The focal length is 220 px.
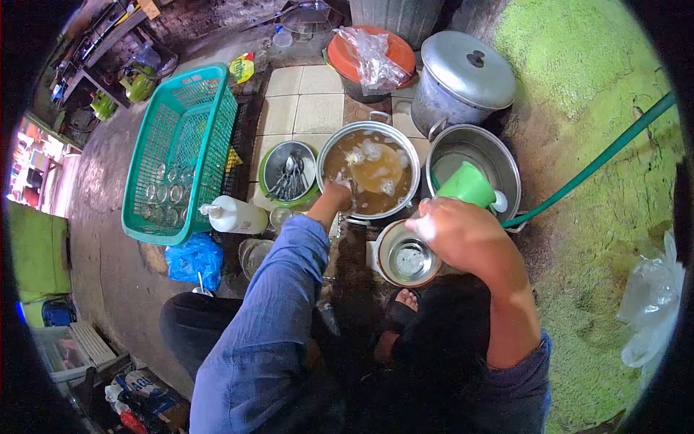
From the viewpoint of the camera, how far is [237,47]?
83.5 centimetres

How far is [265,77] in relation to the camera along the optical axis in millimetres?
834

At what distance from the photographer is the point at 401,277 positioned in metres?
0.641

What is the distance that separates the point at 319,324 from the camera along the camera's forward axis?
65.9 centimetres

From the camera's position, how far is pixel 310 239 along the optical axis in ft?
1.253

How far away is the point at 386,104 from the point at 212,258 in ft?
2.914

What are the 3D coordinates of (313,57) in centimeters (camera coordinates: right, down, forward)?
(-18.1, -72.6, 85.0)

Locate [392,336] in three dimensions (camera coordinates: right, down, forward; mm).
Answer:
(109, 334, 523)

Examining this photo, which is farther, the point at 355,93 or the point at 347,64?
the point at 355,93

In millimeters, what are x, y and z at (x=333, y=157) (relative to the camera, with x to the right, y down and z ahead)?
(-56, -163, 658)

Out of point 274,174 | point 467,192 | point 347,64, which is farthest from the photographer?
point 274,174

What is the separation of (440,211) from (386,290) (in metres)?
0.540

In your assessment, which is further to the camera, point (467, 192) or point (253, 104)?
point (253, 104)

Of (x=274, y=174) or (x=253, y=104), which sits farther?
(x=253, y=104)

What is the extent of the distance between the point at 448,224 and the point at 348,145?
0.501 metres

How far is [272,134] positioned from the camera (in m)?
0.835

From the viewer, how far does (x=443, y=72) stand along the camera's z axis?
478mm

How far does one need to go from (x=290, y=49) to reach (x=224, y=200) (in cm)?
80.5

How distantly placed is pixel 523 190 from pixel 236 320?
0.805 m

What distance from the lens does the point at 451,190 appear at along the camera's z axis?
51.1 centimetres

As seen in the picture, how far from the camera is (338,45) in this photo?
601mm

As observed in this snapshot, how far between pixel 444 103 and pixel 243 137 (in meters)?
0.727

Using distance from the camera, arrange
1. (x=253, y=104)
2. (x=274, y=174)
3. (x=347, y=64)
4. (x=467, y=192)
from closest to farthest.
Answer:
1. (x=467, y=192)
2. (x=347, y=64)
3. (x=274, y=174)
4. (x=253, y=104)
